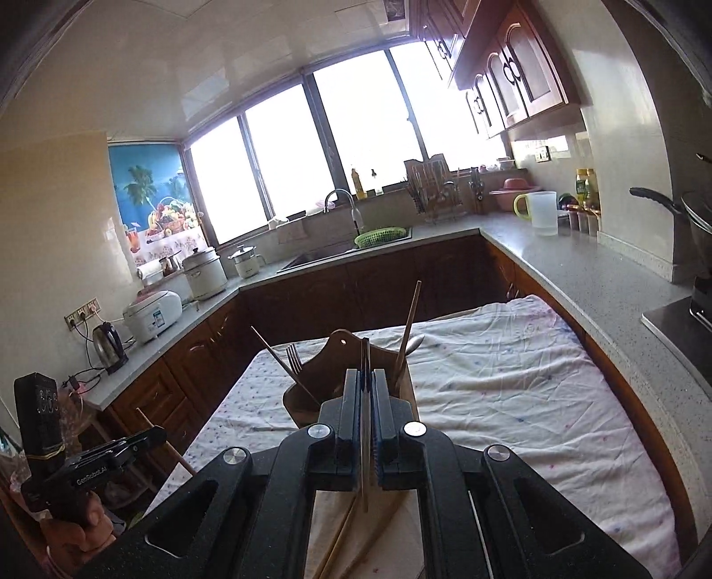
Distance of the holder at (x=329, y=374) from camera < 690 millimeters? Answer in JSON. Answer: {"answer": true}
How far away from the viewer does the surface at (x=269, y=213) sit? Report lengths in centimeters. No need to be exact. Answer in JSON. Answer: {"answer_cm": 211}
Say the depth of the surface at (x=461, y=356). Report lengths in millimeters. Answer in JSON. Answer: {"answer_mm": 492}
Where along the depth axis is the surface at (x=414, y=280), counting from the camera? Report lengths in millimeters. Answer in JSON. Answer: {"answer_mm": 1395}
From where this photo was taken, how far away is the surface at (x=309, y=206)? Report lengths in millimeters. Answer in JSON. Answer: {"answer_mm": 2058}
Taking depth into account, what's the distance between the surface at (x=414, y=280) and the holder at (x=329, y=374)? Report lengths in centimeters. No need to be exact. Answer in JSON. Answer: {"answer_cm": 112}
